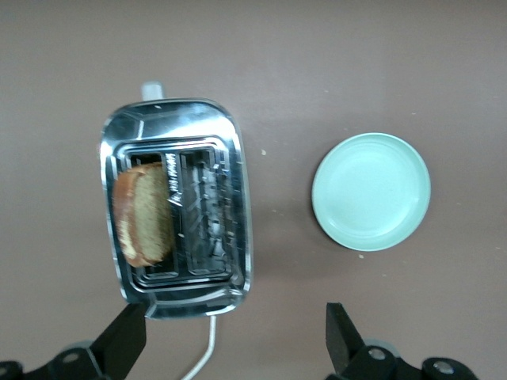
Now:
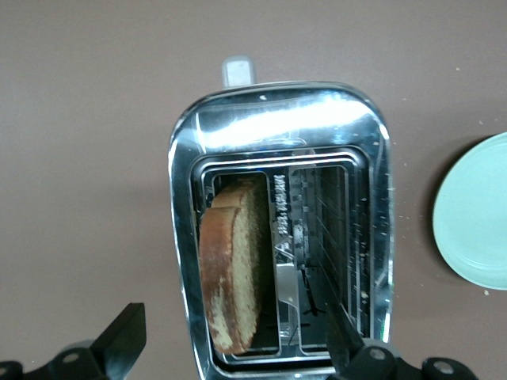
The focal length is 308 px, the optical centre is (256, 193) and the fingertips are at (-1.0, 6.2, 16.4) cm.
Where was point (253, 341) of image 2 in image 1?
[158, 265]
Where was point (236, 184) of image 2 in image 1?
[147, 162]
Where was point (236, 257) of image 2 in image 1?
[138, 201]
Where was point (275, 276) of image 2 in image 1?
[172, 221]
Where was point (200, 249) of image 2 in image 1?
[113, 193]
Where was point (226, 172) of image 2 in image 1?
[138, 153]
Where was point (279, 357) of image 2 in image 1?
[177, 277]
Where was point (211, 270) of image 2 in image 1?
[118, 204]
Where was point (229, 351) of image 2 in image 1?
[136, 263]
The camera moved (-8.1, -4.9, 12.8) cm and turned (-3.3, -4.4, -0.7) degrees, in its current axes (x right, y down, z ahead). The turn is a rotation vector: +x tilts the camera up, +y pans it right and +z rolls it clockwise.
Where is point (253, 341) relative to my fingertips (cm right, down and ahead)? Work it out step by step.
Same point in image 1: (158, 265)
Lens distortion: small
Without the rotation = (158, 265) rotated by (3.3, 4.4, 0.7) degrees = (184, 244)
Disparity in y = 244 - 341 = -97 px
Pixels from centre = 244 - 193 = 51 px
Depth = (focal length * move down - pixels from centre * move ahead) / disparity = (308 * (-4.9) - 51 * 12.8) / (-97) = (-1509.2 - 652.8) / (-97) = -2162 / (-97) = 22.3 cm
Right of the camera = (x - centre x) * depth / focal length = (253 - 256) * 22.3 / 308 = -0.2 cm
Down from the camera = (y - centre y) * depth / focal length = (341 - 193) * 22.3 / 308 = 10.7 cm
Offset = (right, down, depth) - fingertips = (-0.2, 10.7, 22.3) - (-1.0, 6.2, 16.4) = (0.8, 4.5, 5.9) cm
Would the fingertips close on that exact spot? no
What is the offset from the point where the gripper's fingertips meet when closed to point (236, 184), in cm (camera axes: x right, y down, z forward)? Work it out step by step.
Same point in image 1: (147, 162)
Lens distortion: small
Without the rotation = (147, 162) rotated by (3.3, 4.4, 0.7) degrees = (173, 144)
Disparity in x = 173 - 236 = -63 px
Pixels from centre = 173 - 256 = -83 px
Depth = (focal length * move right - pixels from centre * move ahead) / disparity = (308 * (-8.1) - (-83) * 12.8) / (-63) = (-2494.8 - (-1062.4)) / (-63) = -1432.4 / (-63) = 22.7 cm
Right of the camera = (x - centre x) * depth / focal length = (236 - 256) * 22.7 / 308 = -1.5 cm
Down from the camera = (y - centre y) * depth / focal length = (184 - 193) * 22.7 / 308 = -0.7 cm
Offset = (right, down, depth) - fingertips = (-1.5, -0.7, 22.7) - (-1.0, 6.2, 16.4) = (-0.5, -6.9, 6.3) cm
Would the fingertips close on that exact spot? no
